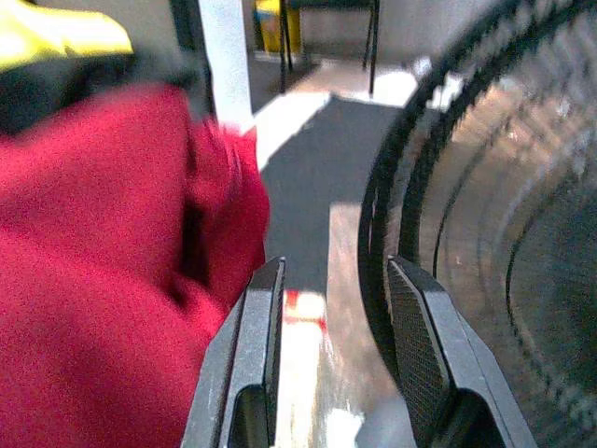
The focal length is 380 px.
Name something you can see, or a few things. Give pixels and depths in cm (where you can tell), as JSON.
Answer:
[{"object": "fan", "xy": [485, 215], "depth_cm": 23.7}, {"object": "red garment", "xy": [103, 271]}]

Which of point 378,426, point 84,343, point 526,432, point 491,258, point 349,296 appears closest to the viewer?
point 526,432

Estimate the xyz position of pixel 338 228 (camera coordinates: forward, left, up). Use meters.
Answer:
(0.910, -0.096, -0.019)

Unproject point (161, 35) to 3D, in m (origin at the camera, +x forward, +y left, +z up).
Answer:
(0.859, 0.311, 0.423)

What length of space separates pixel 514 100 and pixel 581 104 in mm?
31

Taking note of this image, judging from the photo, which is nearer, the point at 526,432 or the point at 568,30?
the point at 526,432

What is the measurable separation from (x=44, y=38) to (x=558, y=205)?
27.1 centimetres

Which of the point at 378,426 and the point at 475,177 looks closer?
the point at 475,177

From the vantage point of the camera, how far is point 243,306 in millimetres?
81

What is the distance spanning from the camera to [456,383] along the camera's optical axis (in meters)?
0.066

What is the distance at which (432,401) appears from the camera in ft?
0.237

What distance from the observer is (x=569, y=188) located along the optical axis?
0.681 ft

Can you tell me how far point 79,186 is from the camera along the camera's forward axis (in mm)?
100

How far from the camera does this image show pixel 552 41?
19.2 centimetres

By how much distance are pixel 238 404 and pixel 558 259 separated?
22.3cm

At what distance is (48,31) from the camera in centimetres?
16.6

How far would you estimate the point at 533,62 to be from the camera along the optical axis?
0.200m

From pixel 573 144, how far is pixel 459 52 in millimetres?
78
